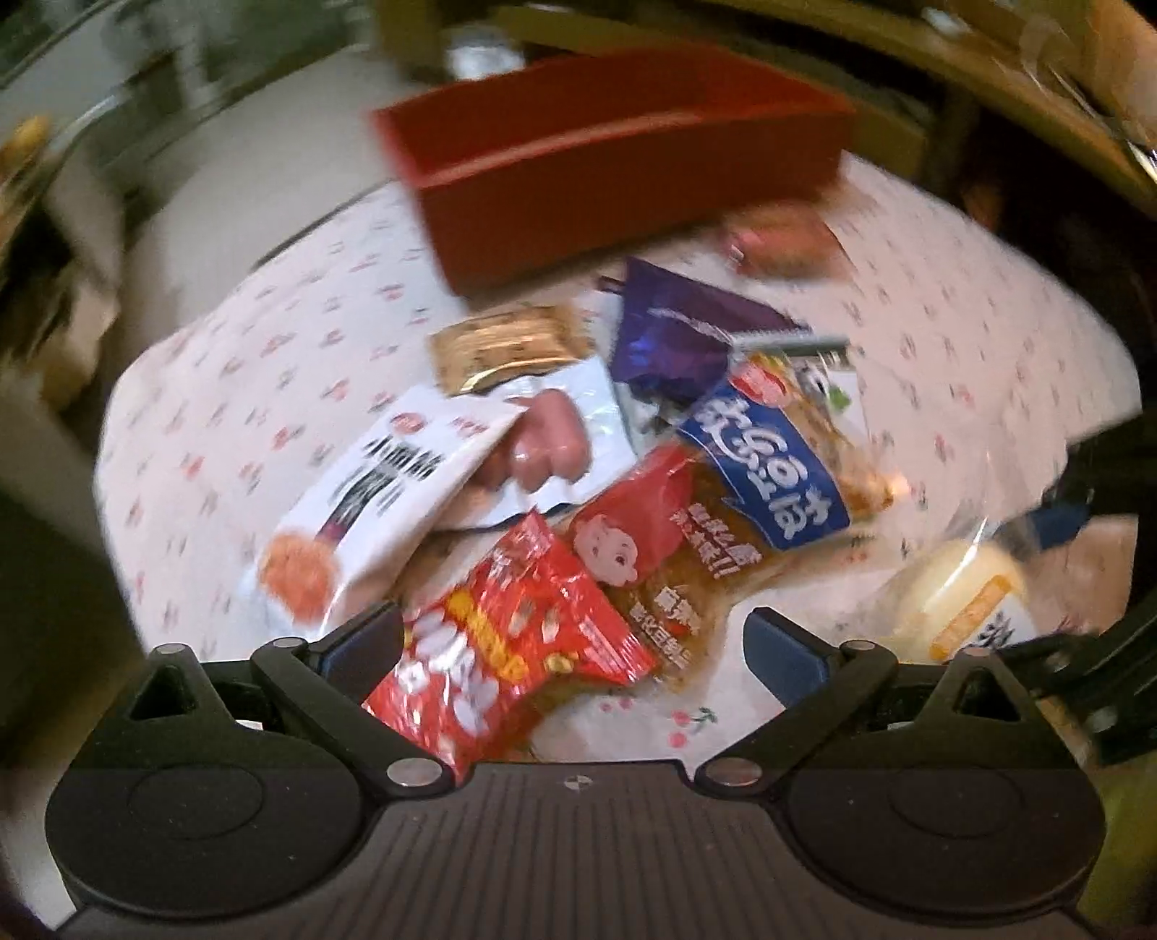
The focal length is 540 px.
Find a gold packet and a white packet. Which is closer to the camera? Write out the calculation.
Gold packet: pixel (479, 353), depth ~ 25.0 cm
White packet: pixel (339, 549), depth ~ 18.6 cm
Compare the depths: 18.6 < 25.0
Answer: white packet
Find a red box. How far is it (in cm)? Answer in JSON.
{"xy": [532, 168], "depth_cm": 20.7}
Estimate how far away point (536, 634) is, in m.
0.17
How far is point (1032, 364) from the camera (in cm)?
25.1
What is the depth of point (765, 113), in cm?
22.8
